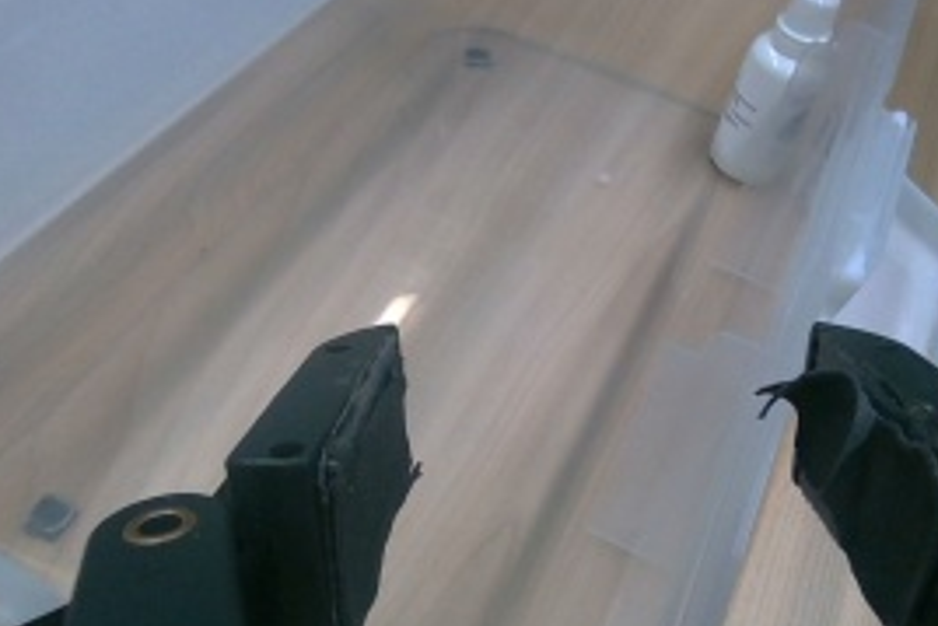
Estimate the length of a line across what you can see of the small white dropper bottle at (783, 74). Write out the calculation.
Real size ≈ 3.0 cm
Edge pixels: (746, 56), (818, 91)
Size in pixels = √((818 − 746)² + (91 − 56)²) = 80 px
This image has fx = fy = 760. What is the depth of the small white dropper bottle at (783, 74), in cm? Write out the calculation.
Distance = focal length × real size ÷ size in pixels = 760 × 3.0 ÷ 80 = 28.5 cm
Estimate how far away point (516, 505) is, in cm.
22.4
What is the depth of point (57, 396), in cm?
22.4
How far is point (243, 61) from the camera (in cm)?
32.1
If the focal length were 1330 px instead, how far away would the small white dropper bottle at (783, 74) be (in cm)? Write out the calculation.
Distance = focal length × real size ÷ size in pixels = 1330 × 3.0 ÷ 80 = 49.9 cm
